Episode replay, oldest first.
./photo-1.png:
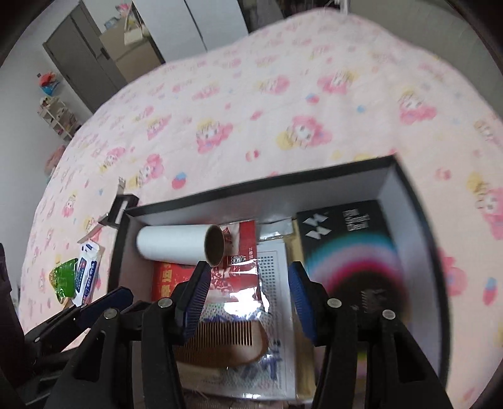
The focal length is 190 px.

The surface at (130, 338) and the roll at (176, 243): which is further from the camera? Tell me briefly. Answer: The roll at (176, 243), by depth.
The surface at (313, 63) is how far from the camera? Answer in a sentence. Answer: The depth is 383 mm.
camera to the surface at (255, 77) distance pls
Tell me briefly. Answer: Estimated at 438 mm.
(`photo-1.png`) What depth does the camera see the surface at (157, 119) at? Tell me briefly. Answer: 460 mm.
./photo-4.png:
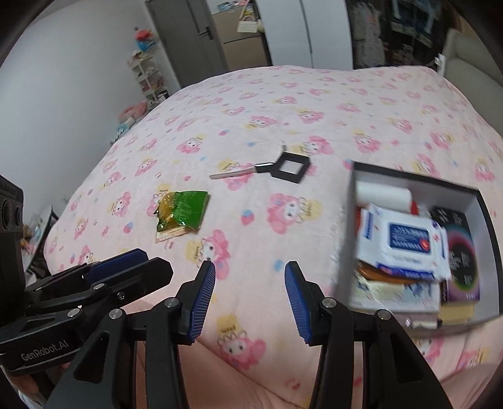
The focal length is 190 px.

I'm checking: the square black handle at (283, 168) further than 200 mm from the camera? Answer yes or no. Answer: Yes
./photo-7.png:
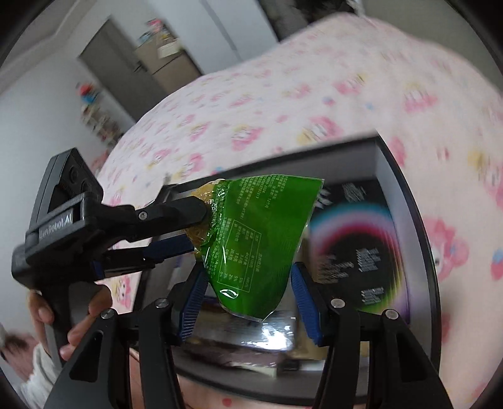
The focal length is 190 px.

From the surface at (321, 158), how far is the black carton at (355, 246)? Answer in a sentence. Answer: It comes to 105 mm.
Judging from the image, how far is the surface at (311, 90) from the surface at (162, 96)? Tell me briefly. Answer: About 2505 mm apart.
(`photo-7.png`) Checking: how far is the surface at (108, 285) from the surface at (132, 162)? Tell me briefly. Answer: Close to 495 mm.
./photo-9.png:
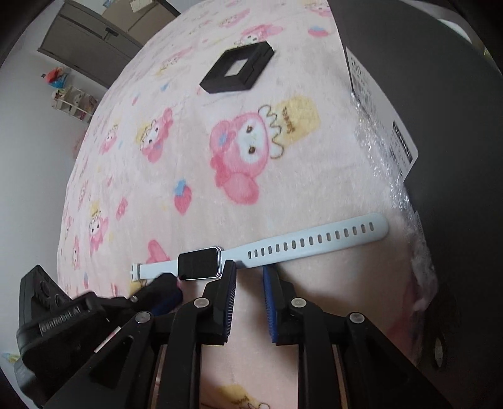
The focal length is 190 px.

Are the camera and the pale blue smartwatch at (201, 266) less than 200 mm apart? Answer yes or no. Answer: Yes
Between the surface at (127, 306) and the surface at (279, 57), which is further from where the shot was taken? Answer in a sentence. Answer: I think the surface at (279, 57).
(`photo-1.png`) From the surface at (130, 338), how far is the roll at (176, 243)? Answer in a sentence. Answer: I get 132 mm.
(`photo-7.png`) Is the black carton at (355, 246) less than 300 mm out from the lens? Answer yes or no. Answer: Yes
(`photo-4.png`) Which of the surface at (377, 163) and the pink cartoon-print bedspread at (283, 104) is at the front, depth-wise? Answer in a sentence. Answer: The surface at (377, 163) is nearer.
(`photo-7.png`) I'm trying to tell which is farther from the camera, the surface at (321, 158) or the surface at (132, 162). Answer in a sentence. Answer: It's the surface at (132, 162).
